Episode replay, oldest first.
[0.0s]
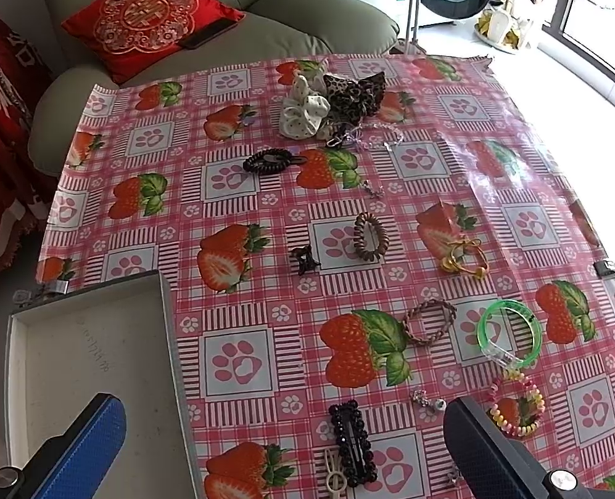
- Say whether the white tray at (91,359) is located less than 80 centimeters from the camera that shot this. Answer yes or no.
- Yes
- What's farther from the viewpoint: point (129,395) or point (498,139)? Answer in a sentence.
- I think point (498,139).
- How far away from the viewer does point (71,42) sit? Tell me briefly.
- Close to 91.3 centimeters.
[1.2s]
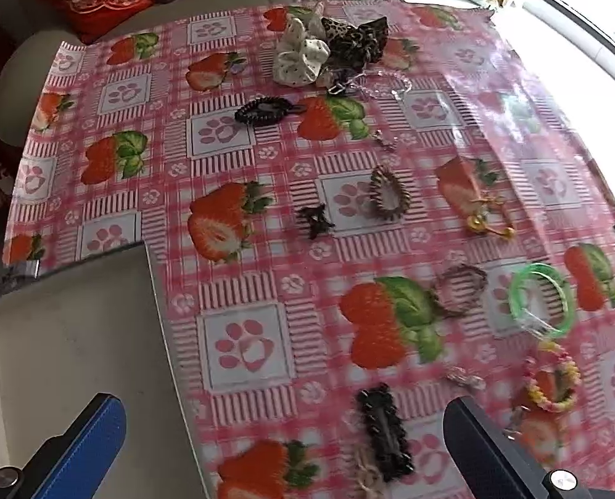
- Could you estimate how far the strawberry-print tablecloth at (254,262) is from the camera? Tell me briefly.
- Around 33.8 centimeters.
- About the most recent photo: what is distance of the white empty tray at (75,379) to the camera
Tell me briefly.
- 27.8 centimeters.
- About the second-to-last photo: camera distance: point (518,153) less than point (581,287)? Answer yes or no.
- No
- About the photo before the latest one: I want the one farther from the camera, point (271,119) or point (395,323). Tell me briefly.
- Point (271,119), I'd say.
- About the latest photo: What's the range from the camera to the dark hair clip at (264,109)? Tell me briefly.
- Depth: 41.5 centimeters.
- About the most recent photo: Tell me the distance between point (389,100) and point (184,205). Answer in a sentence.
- I'd say 27.6 centimeters.
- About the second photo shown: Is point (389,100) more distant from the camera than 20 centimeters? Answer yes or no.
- Yes
